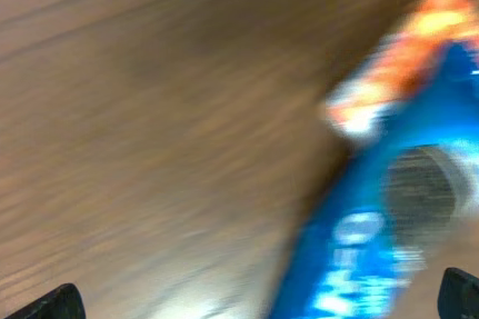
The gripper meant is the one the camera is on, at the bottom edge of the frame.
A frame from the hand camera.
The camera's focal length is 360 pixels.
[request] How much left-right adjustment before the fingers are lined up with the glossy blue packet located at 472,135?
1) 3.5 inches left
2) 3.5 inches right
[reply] 2
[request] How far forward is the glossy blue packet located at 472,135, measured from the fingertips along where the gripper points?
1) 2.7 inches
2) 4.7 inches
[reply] 1
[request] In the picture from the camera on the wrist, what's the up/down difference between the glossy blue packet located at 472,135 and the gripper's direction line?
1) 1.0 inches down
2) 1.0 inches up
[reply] 2
